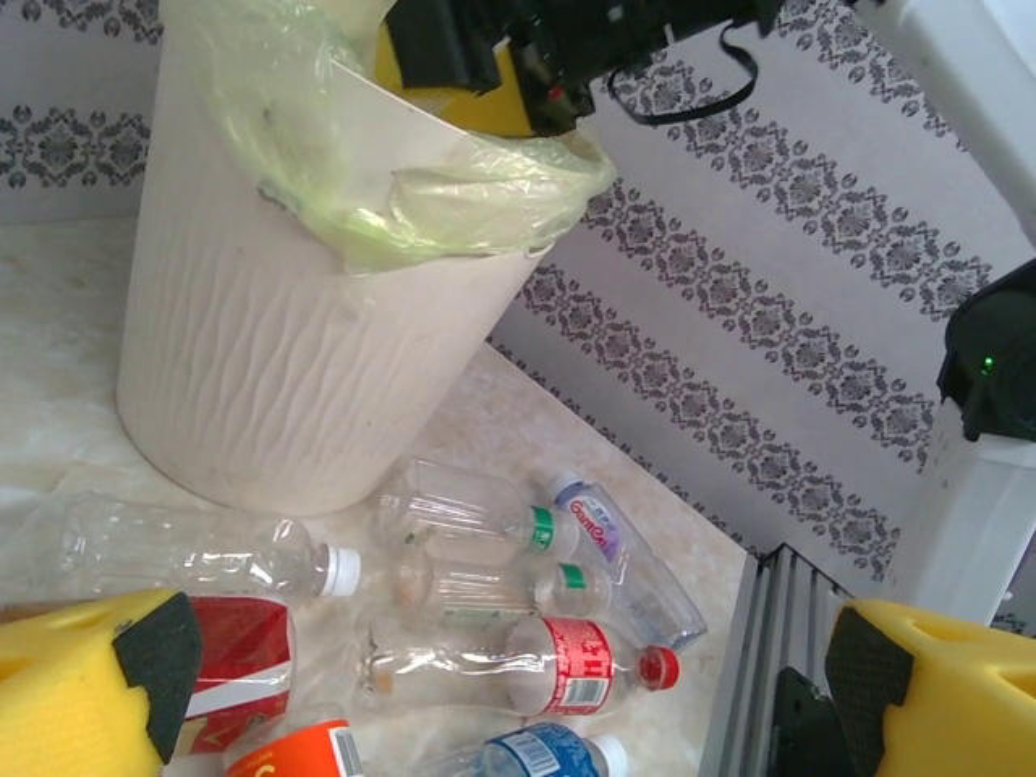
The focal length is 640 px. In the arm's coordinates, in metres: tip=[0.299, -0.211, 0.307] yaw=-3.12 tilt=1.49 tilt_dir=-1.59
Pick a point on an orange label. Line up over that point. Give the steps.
Orange label: at (318, 751)
Where the gripper would land: below the picture
Offset right in the picture ≈ 0.021 m
Offset up in the picture ≈ 0.095 m
Picture right, in the arm's axes = (cos(yaw), sin(yaw)) = (cos(-3.12), sin(-3.12)) = (-1.000, -0.022)
Picture up, in the arm's axes = (-sin(yaw), cos(yaw)) = (0.022, -1.000)
Move = offset right × picture right + offset up × picture up = 0.021 × (-1.000, -0.022) + 0.095 × (0.022, -1.000) = (-0.019, -0.095) m
Goal = tip + move = (0.299, -0.211) + (-0.019, -0.095) = (0.280, -0.306) m
Length of the move = √((-0.019)² + (-0.095)²) = 0.097 m
Lined up already (within 0.02 m)? 0.097 ≥ 0.02, so no
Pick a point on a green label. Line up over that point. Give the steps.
Green label: at (541, 517)
Where the gripper would land: below the picture
Offset right in the picture ≈ 0.150 m
Offset up in the picture ≈ 0.323 m
Picture right, in the arm's axes = (cos(yaw), sin(yaw)) = (cos(-3.12), sin(-3.12)) = (-1.000, -0.022)
Picture up, in the arm's axes = (-sin(yaw), cos(yaw)) = (0.022, -1.000)
Move = offset right × picture right + offset up × picture up = 0.150 × (-1.000, -0.022) + 0.323 × (0.022, -1.000) = (-0.143, -0.326) m
Goal = tip + move = (0.299, -0.211) + (-0.143, -0.326) = (0.156, -0.537) m
Length of the move = √((-0.143)² + (-0.326)²) = 0.356 m
Lined up already (within 0.02 m)? 0.356 ≥ 0.02, so no
